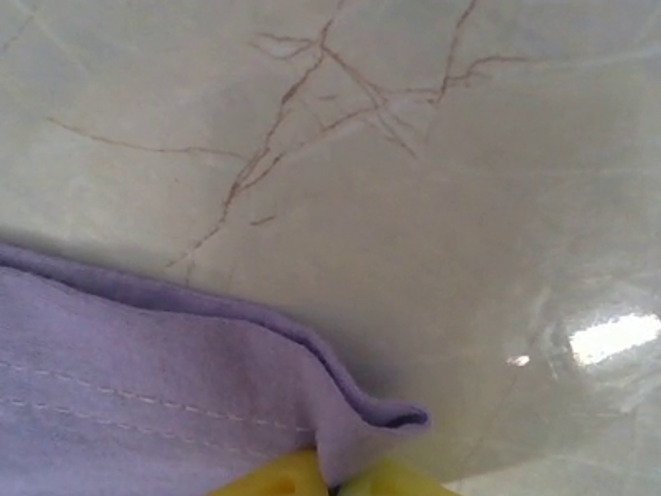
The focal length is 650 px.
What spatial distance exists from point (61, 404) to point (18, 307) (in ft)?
0.05

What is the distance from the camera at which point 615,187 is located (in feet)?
0.23

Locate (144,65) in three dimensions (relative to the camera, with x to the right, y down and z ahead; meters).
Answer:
(-0.020, -0.020, 0.068)

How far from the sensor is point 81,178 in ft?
0.25

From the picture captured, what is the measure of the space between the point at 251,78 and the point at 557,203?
0.04 m

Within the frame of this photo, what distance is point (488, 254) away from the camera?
7.5cm

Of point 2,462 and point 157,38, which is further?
point 2,462

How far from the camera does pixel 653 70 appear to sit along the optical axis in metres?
0.06

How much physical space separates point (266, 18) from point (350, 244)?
0.03 metres

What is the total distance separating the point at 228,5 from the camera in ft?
0.21

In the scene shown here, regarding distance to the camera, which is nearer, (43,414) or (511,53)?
(511,53)

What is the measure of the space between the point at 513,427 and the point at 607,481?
1.7 centimetres

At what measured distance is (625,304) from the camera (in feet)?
0.25

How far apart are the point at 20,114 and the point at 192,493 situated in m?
0.06

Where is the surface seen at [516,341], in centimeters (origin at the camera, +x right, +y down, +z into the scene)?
(2.3, 1.2, 8.0)

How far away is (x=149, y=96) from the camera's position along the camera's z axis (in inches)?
2.76

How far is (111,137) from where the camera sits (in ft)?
0.24

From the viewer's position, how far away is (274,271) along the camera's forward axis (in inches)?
3.11

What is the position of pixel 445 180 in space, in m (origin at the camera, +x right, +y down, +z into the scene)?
(0.013, -0.007, 0.071)

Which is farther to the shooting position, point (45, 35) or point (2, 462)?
point (2, 462)

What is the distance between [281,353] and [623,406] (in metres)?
0.04
